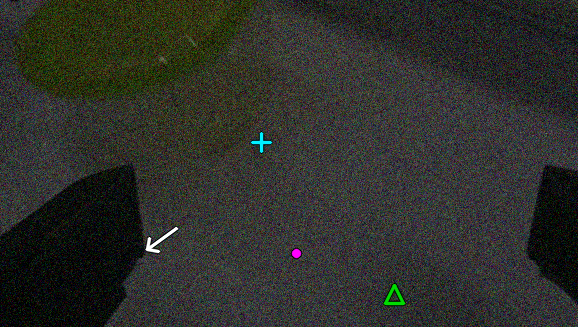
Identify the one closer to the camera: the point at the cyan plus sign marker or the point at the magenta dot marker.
The point at the magenta dot marker.
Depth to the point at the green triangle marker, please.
13.7 cm.
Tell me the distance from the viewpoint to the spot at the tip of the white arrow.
16.8 cm.
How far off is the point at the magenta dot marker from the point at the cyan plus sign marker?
5.6 cm.
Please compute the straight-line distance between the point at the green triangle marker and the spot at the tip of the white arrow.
9.9 cm.
